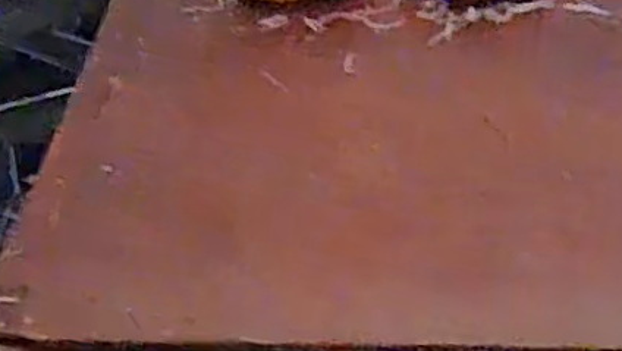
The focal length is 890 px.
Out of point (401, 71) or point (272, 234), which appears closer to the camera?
point (272, 234)

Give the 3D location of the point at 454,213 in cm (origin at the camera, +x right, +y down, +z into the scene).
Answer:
(6.1, 1.6, 37.9)

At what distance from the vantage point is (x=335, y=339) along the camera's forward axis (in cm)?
34.7

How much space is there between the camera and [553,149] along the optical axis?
15.49 inches

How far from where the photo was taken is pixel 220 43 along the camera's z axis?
461mm

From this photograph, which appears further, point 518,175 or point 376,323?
point 518,175

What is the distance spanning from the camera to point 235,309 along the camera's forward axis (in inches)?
13.78

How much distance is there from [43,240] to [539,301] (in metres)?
0.197

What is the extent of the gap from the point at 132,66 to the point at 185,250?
4.62 inches

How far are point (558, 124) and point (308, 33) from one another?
0.455 ft

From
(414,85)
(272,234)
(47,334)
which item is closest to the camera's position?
(47,334)

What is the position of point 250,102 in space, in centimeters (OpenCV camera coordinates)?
(-2.9, -3.5, 42.1)

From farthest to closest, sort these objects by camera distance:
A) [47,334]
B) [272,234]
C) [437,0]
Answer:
[437,0], [272,234], [47,334]

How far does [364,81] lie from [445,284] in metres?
0.120

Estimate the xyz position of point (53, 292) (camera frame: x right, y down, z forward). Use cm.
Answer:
(-9.8, 4.4, 33.9)

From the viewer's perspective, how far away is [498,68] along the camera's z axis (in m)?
0.438

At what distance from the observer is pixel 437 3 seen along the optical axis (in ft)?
1.555

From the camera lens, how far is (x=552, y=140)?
15.67 inches

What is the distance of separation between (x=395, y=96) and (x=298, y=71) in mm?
50

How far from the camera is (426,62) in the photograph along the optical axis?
0.445 meters

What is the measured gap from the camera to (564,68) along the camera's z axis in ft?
1.425

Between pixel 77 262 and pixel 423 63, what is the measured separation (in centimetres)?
19.6
